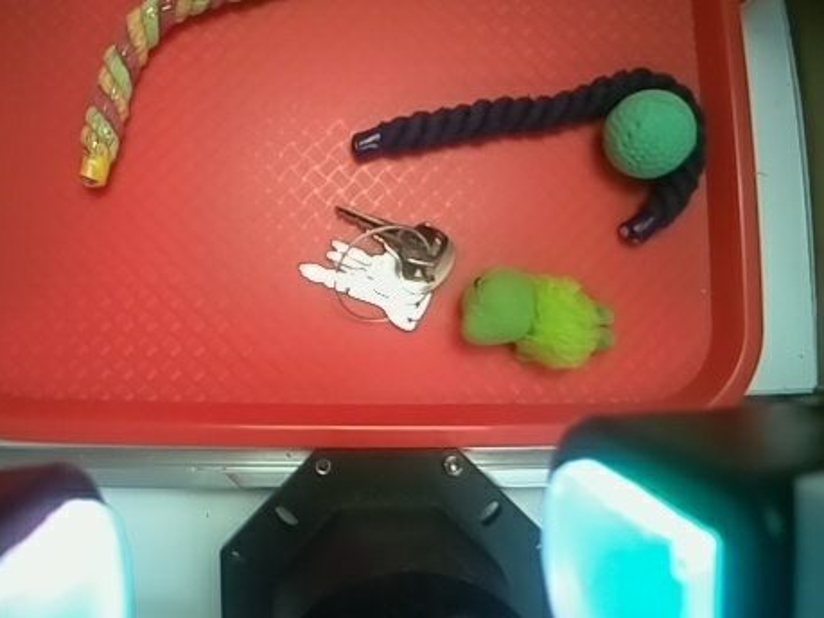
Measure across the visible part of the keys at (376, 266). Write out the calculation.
Physical span ≈ 4.2 cm
Edges: (355, 303), (400, 225)
Apparent span = √((400 − 355)² + (303 − 225)²) = 90 px
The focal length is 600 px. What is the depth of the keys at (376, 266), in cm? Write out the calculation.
Depth = focal length × physical span / apparent span = 600 × 4.2 / 90 = 28.0 cm
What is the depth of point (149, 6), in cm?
26.9
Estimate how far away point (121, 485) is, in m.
0.279
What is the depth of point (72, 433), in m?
0.268
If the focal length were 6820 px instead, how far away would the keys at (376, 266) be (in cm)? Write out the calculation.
Depth = focal length × physical span / apparent span = 6820 × 4.2 / 90 = 318.3 cm
